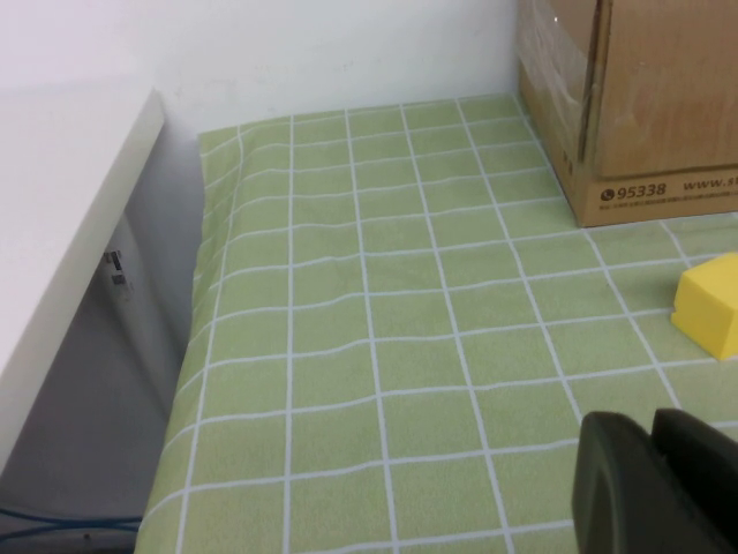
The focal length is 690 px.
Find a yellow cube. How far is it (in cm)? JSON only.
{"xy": [710, 317], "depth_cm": 36.3}
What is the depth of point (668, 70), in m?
0.384
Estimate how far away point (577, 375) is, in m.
0.369
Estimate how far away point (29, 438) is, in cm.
91.2
